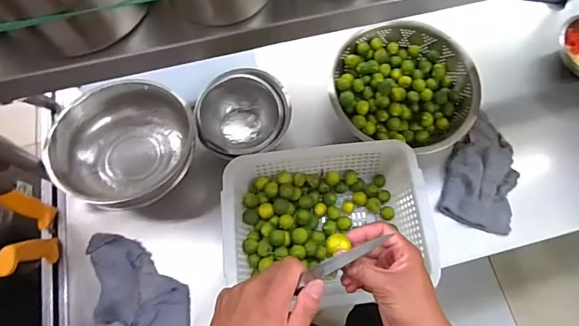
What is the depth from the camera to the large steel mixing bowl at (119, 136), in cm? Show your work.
Edge pixels: (44, 144), (195, 144)
Actual span across the line of sight ≈ 25.6 cm
Apparent span = 195 − 44 = 151 px
Focal length ≈ 410 px
Depth = focal length × actual span / apparent span = 410 × 25.6 / 151 = 69.5 cm
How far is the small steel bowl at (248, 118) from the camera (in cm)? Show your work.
Edge pixels: (194, 113), (291, 113)
Actual span across the line of sight ≈ 17.8 cm
Apparent span = 291 − 194 = 97 px
Depth = focal length × actual span / apparent span = 410 × 17.8 / 97 = 75.2 cm
